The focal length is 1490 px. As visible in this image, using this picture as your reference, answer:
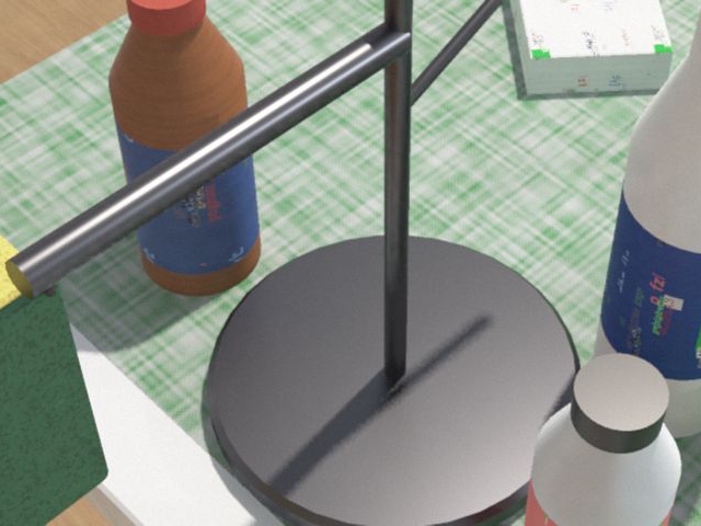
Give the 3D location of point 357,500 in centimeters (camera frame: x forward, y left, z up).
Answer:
(57.7, -0.3, -9.2)

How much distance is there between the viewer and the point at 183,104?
580 millimetres

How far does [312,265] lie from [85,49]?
0.200 m

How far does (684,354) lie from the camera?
0.567 m

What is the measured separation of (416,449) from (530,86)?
22.8 centimetres

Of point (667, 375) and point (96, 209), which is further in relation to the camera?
point (667, 375)

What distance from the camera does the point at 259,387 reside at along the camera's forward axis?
0.613 metres

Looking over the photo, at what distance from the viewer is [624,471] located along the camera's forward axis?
475 mm

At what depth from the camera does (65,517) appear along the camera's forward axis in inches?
59.00

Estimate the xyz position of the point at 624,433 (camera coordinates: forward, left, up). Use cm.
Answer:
(46.1, -8.5, -5.3)

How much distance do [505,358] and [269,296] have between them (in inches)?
4.15

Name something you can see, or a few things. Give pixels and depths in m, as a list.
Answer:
- bottle (168, 112): 0.581 m

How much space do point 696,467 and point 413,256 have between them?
0.152 meters

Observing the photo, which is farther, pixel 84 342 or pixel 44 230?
pixel 44 230

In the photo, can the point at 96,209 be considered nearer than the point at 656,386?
Yes

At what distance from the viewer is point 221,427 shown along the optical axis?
601mm

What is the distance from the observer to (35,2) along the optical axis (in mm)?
2021

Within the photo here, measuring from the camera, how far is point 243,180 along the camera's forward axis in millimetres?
628
